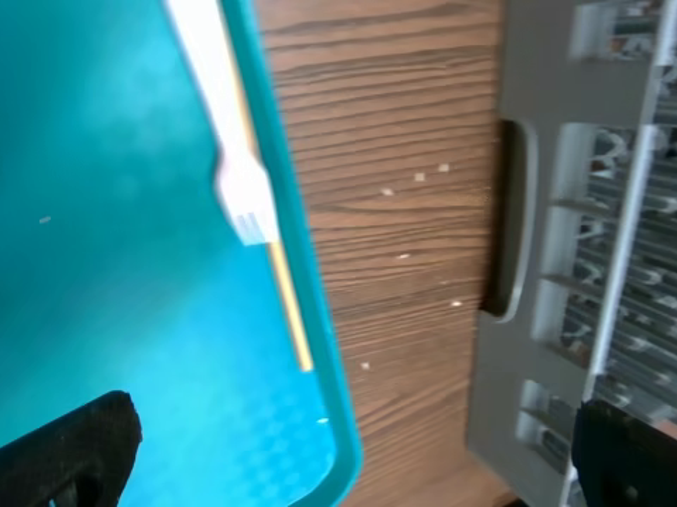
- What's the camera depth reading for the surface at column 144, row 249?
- 9.4 inches
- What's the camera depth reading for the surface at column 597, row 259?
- 10.8 inches
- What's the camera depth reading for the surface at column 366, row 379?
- 13.4 inches
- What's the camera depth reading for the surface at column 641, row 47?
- 8.9 inches
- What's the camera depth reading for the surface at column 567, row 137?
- 10.6 inches
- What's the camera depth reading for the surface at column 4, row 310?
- 8.7 inches
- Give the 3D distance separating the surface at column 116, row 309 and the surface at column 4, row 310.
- 1.8 inches
